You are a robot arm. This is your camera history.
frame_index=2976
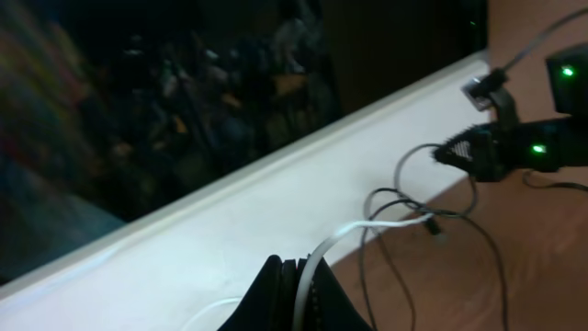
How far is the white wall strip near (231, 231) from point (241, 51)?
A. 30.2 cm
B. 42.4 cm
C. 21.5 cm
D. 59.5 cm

B

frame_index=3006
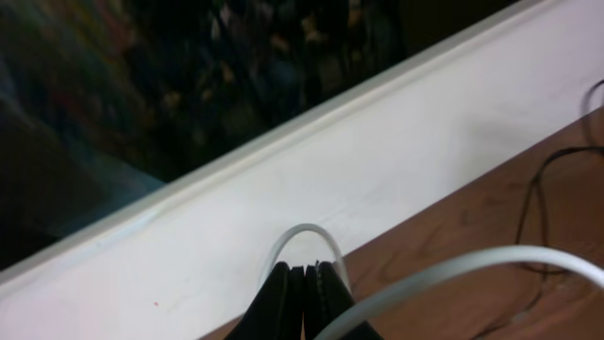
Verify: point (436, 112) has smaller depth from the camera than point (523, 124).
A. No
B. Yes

B

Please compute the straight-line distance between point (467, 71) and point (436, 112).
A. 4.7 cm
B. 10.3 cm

B

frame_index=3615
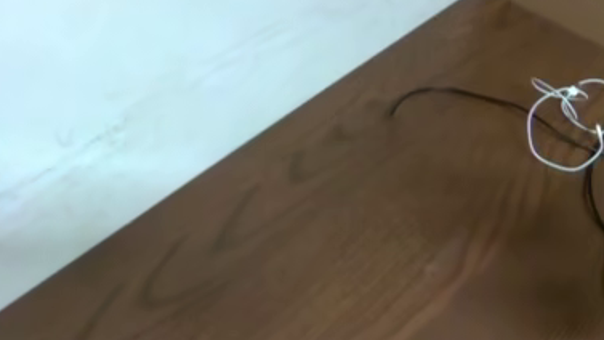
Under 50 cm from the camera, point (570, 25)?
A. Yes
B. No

B

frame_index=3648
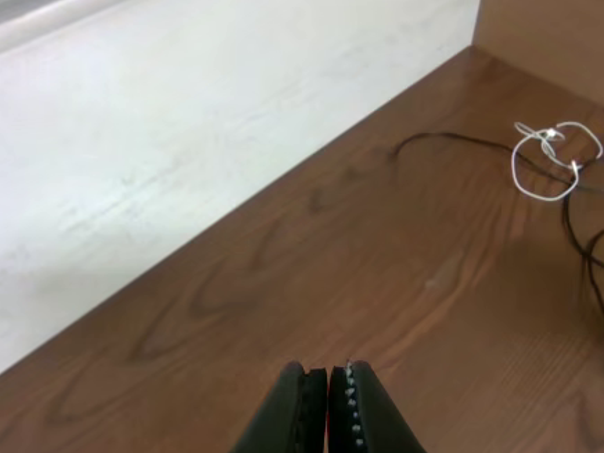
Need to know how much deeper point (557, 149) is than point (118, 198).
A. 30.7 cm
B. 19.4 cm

B

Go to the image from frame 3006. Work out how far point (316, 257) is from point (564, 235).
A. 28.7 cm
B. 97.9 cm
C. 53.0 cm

C

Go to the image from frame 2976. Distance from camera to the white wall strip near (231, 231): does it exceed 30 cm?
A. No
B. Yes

B

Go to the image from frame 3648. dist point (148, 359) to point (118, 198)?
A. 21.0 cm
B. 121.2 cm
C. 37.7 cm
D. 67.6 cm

A

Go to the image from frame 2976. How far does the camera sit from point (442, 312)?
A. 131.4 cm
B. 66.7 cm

B

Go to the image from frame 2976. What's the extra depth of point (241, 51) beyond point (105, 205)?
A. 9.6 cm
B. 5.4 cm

A

